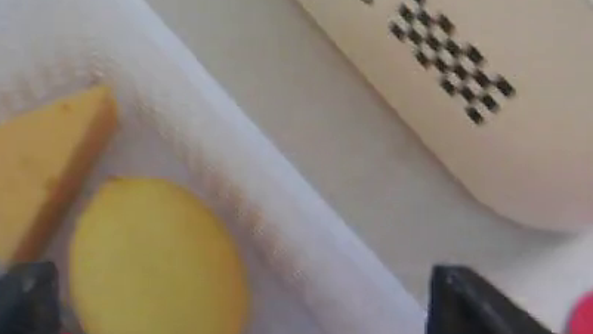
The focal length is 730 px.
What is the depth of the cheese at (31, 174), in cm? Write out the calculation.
Physical size ~ 4.2 cm
Edges: (11, 118), (52, 230)
Size in pixels = sqrt((52 - 11)**2 + (230 - 118)**2) = 119 px
Distance = focal length * physical size / size in pixels = 730 * 4.2 / 119 = 25.8 cm
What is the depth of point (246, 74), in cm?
30.0
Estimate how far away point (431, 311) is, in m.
0.12
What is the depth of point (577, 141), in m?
0.20
